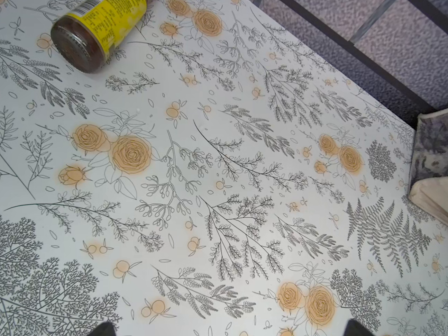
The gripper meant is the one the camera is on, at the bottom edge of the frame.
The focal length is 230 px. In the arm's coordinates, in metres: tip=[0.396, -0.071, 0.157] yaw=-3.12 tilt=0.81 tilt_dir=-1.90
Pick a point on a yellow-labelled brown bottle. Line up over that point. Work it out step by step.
Yellow-labelled brown bottle: pixel (91, 29)
Going straight down, the gripper lands at: (175, 297)
Offset right in the image ≈ -0.092 m
Offset up in the image ≈ 0.219 m
Image right, in the arm's axes = (cos(yaw), sin(yaw)) = (cos(-3.12), sin(-3.12)) = (-1.000, -0.022)
Image up, in the arm's axes = (-sin(yaw), cos(yaw)) = (0.022, -1.000)
Move = offset right * image right + offset up * image up = -0.092 * (-1.000, -0.022) + 0.219 * (0.022, -1.000) = (0.097, -0.217) m
Goal = tip + move = (0.396, -0.071) + (0.097, -0.217) = (0.493, -0.288) m
Distance to move = sqrt(0.097^2 + (-0.217)^2) = 0.238 m
Lined up before moving (within 0.02 m)? 0.238 >= 0.02, so no
